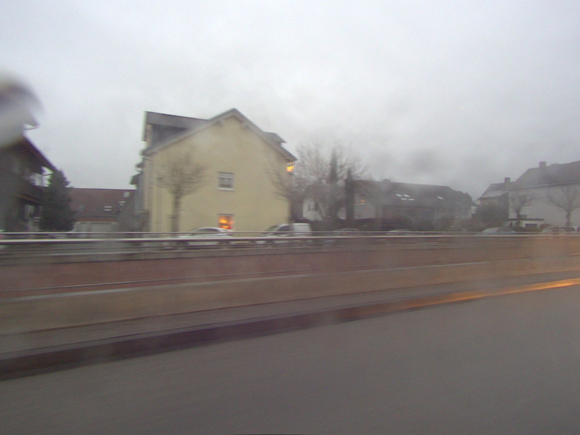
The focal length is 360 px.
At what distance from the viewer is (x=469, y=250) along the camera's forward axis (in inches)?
365

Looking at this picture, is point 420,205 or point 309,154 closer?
point 309,154

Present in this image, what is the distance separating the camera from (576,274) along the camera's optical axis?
32.6ft

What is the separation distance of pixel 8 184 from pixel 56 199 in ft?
117

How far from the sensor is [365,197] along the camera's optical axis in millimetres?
22127

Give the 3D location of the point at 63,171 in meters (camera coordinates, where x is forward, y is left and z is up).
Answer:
(46.18, 30.25, 5.88)

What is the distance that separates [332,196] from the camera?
3204 centimetres

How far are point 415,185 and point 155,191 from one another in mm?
41966

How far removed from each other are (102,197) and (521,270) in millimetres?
65630

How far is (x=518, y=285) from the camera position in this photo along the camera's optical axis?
8.51 metres

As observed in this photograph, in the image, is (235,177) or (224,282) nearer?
(224,282)

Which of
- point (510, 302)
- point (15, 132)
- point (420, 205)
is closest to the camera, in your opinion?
point (510, 302)

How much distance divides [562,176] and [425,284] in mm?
51923

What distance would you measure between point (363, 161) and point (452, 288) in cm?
2652

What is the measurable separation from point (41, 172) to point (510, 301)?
15310mm

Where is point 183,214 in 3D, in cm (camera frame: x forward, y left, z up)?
(2353, 714, 18)

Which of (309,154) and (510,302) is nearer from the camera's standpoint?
(510,302)

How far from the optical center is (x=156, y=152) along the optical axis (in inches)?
894

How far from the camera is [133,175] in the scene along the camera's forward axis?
33.3 meters

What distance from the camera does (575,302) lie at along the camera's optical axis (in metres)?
7.06

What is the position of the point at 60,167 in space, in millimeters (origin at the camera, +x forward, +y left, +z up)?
(46097, 30553, 6406)

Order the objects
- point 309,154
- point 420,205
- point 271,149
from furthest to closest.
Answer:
point 420,205 → point 309,154 → point 271,149

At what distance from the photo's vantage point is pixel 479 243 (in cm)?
950
